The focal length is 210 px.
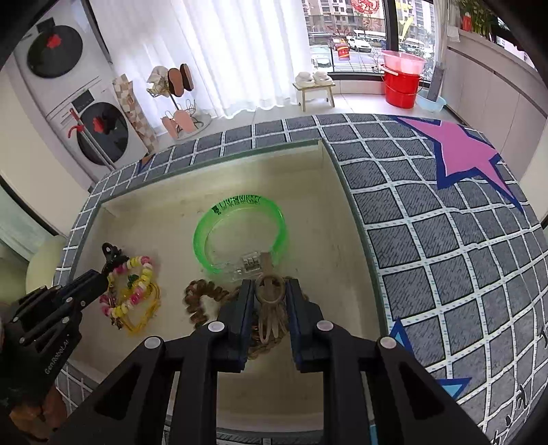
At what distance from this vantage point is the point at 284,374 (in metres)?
0.108

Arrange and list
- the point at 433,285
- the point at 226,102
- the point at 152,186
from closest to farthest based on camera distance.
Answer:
the point at 433,285
the point at 152,186
the point at 226,102

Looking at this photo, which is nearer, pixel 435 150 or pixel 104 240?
pixel 435 150

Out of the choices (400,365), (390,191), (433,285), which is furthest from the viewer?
(390,191)

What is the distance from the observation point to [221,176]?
197 mm

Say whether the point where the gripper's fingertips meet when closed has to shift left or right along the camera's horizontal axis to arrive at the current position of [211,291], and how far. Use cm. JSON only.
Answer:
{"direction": "left", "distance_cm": 3.8}

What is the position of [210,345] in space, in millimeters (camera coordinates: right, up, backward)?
(-21, -41, -67)

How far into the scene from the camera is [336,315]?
12.3 cm

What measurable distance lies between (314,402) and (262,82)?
1760 mm

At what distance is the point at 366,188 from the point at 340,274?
0.287 ft

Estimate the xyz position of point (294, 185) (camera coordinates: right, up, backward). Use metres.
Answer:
(0.024, 0.044, -0.188)

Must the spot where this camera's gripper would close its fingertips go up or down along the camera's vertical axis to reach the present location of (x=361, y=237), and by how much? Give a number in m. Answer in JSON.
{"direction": "up", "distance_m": 0.034}

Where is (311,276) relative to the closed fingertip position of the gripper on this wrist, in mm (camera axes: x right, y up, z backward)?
(29, 7, -12)

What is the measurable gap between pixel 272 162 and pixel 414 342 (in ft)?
0.612

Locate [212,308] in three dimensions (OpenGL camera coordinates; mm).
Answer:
(-35, -47, -123)

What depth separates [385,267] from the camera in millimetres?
133

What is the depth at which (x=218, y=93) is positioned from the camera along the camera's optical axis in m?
1.377

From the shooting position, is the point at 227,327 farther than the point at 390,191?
No

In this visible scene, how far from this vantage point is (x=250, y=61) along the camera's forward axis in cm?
115.4

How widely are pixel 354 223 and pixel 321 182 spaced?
70 millimetres

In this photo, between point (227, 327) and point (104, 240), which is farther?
point (104, 240)

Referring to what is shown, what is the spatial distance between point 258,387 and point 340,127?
0.916 ft

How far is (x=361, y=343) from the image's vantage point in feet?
0.229

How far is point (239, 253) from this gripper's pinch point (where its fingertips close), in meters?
0.045

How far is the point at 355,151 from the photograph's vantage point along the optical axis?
0.202 metres

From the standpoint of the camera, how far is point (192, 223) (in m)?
0.190

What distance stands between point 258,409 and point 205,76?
1.812 metres
